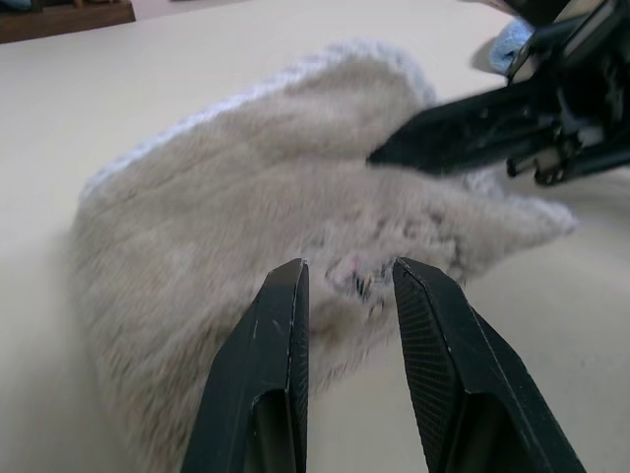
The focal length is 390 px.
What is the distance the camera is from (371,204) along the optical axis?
5.80 inches

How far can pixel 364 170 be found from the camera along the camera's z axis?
14.6 centimetres

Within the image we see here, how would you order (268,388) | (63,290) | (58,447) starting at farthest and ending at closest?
(63,290) > (58,447) > (268,388)

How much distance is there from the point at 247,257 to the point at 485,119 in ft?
0.344

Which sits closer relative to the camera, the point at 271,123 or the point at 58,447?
the point at 58,447

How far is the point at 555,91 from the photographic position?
145 mm

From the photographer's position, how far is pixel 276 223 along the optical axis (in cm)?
15.2

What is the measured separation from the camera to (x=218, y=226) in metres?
0.151

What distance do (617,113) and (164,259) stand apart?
0.174 meters

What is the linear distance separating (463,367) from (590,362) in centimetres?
12.2

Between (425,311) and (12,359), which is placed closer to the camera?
(425,311)

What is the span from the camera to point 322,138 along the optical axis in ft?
0.482

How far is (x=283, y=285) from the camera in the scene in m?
0.081

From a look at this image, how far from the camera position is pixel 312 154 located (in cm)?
15.2

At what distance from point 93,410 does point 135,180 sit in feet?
0.278

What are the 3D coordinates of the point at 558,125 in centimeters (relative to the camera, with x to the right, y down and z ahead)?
(9.4, -4.3, 14.7)

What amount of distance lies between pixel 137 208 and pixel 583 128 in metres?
0.174

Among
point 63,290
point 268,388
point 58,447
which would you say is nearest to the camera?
point 268,388

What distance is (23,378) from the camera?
129mm

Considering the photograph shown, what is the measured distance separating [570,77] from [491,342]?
0.413ft

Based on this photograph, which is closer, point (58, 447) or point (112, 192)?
point (58, 447)

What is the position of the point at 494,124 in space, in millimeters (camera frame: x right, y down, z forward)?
(69, -44, 149)

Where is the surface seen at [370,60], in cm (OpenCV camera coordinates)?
(2.2, -7.1, 15.5)
